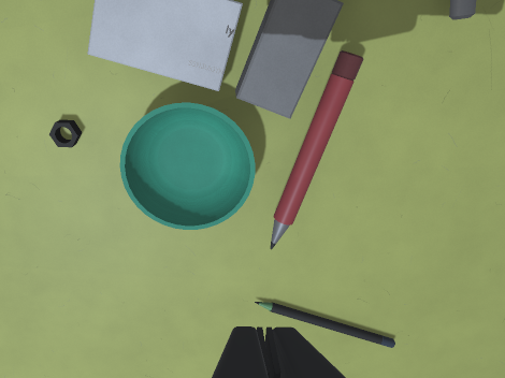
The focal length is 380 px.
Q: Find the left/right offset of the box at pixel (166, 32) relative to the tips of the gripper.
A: Looks like 0.039 m left.
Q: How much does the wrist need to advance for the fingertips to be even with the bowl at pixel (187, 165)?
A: Approximately 0.162 m.
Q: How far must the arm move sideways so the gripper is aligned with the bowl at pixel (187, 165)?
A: Should be 0.031 m left.
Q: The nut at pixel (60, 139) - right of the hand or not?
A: no
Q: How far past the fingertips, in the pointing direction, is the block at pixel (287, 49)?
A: The block at pixel (287, 49): 0.130 m.
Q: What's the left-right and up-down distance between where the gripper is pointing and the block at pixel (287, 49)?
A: Correction is 0.025 m right and 0.070 m up.
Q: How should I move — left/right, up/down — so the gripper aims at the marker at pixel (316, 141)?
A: That's 0.050 m right and 0.016 m up.
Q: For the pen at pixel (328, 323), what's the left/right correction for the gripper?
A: For the pen at pixel (328, 323): 0.076 m right.
